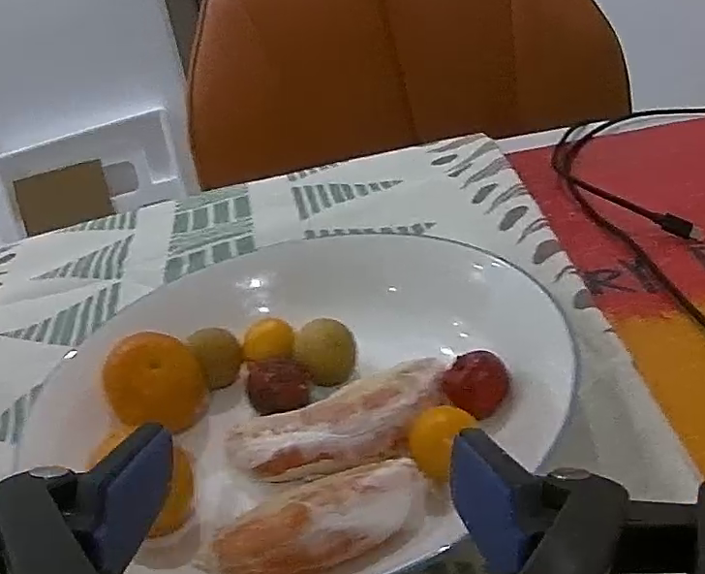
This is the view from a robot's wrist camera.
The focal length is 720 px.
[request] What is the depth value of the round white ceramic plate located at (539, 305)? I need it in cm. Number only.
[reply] 26.2
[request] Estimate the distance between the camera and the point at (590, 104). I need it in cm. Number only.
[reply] 72.6
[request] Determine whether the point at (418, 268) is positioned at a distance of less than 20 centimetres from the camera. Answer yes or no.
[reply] No
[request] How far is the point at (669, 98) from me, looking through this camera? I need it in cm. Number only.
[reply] 116.6
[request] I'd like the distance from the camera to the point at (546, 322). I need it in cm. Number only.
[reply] 25.4
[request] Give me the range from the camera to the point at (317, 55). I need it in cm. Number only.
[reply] 72.9
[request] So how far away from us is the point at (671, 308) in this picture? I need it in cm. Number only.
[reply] 30.8
